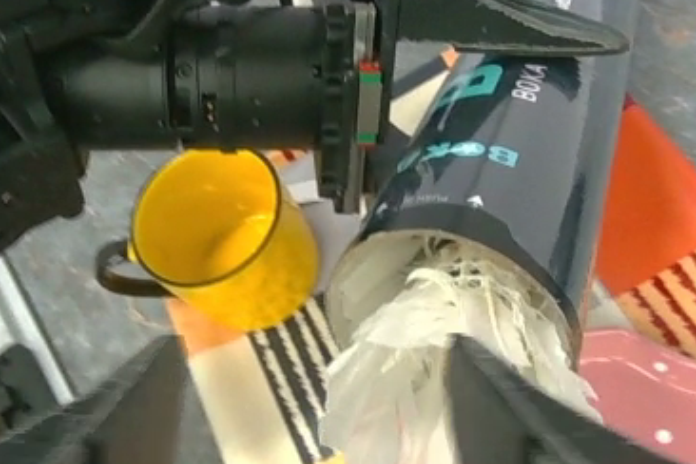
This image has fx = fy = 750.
Input: How far must I translate sideways so my jaws align with the white feathered shuttlecock at column 402, row 364, in metres? A rough figure will do.
Output: Right 0.02 m
